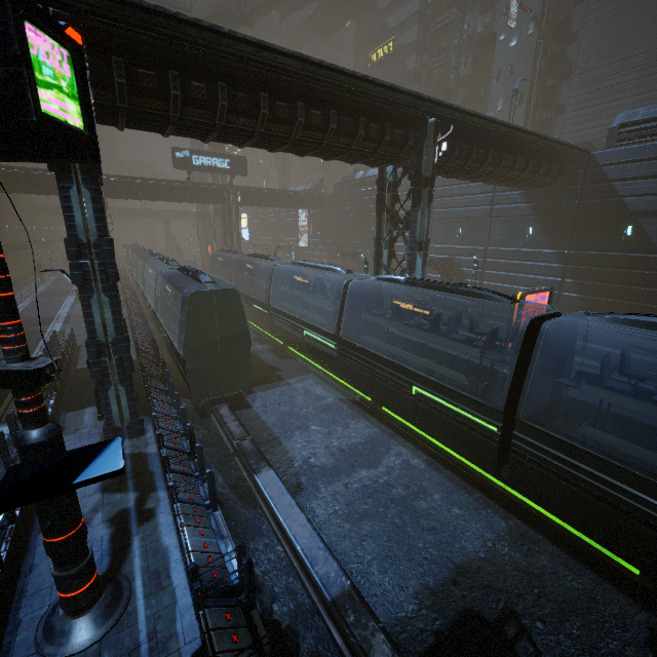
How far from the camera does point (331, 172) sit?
66.8 meters

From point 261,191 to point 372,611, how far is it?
41.8 m

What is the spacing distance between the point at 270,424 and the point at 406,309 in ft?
24.8

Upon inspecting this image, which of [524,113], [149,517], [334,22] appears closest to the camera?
[149,517]

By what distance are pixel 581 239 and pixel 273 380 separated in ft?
71.9

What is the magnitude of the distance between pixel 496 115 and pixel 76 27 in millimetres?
41661

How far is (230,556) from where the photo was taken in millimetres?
7242

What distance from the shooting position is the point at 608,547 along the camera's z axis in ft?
27.6

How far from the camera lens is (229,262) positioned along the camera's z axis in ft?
102

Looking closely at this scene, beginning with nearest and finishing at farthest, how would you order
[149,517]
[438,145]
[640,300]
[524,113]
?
[149,517] → [438,145] → [640,300] → [524,113]

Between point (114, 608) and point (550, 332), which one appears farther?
point (550, 332)

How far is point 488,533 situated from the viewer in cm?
918

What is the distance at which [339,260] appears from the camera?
147 ft

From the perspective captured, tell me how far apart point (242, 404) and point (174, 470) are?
7056 millimetres

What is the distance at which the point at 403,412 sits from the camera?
42.2ft

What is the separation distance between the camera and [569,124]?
30.3 m

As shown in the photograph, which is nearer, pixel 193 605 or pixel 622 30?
pixel 193 605

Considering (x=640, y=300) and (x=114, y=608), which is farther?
(x=640, y=300)

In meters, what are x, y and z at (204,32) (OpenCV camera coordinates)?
(-3.34, -8.00, 8.88)

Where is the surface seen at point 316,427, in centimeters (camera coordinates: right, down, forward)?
(-51, 424, 1407)

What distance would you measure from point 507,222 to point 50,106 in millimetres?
28277

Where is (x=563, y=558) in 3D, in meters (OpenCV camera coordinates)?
(6.05, 5.95, 8.48)

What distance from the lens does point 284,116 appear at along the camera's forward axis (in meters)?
11.3
